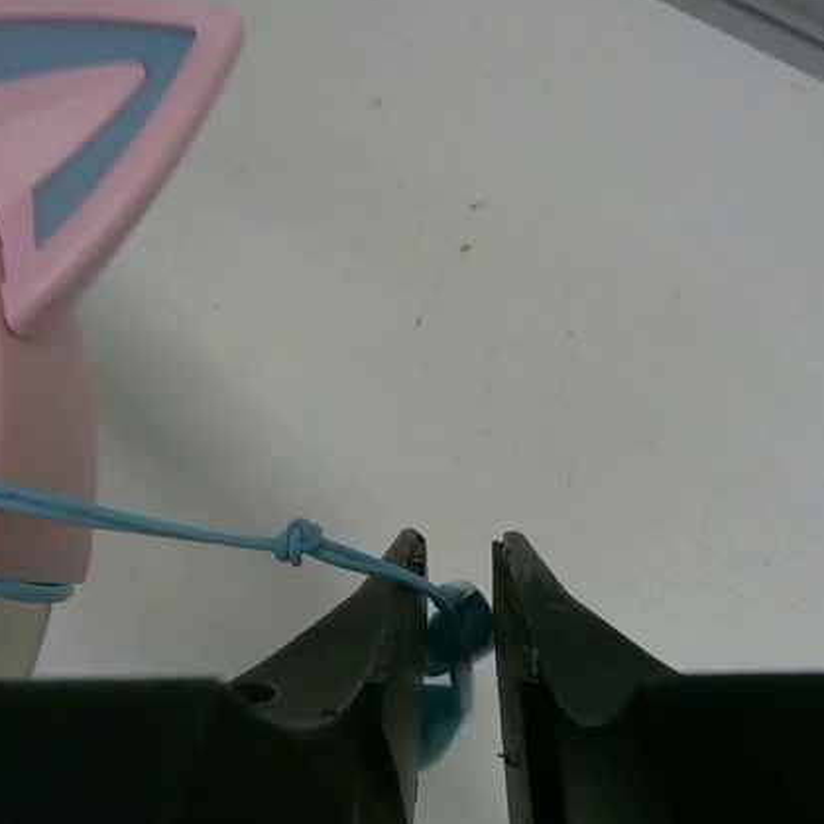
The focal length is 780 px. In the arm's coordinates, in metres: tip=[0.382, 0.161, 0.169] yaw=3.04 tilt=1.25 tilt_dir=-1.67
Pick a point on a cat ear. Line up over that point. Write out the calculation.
Cat ear: pixel (73, 99)
Going straight down, the gripper lands at: (462, 667)
Gap right in the image ≈ -0.049 m
Gap up in the image ≈ 0.046 m
Image right, in the arm's axes = (cos(yaw), sin(yaw)) = (cos(3.04), sin(3.04)) = (-0.995, 0.101)
Image up, in the arm's axes = (-sin(yaw), cos(yaw)) = (-0.101, -0.995)
Move = gap right · image right + gap up · image up = -0.049 · (-0.995, 0.101) + 0.046 · (-0.101, -0.995) = (0.044, -0.051) m
Goal = tip + move = (0.382, 0.161) + (0.044, -0.051) = (0.426, 0.110) m
Distance to move = √(0.044² + (-0.051)²) = 0.067 m
Already lined up (within 0.02 m)? 0.067 ≥ 0.02, so no
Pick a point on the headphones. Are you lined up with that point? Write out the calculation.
Headphones: pixel (24, 120)
Going straight down, the gripper lands at: (462, 667)
Gap right in the image ≈ -0.055 m
Gap up in the image ≈ 0.043 m
Image right, in the arm's axes = (cos(yaw), sin(yaw)) = (cos(3.04), sin(3.04)) = (-0.995, 0.101)
Image up, in the arm's axes = (-sin(yaw), cos(yaw)) = (-0.101, -0.995)
Move = gap right · image right + gap up · image up = -0.055 · (-0.995, 0.101) + 0.043 · (-0.101, -0.995) = (0.050, -0.048) m
Goal = tip + move = (0.382, 0.161) + (0.050, -0.048) = (0.432, 0.113) m
Distance to move = √(0.050² + (-0.048)²) = 0.069 m
Lined up (within 0.02 m)? 0.069 ≥ 0.02, so no
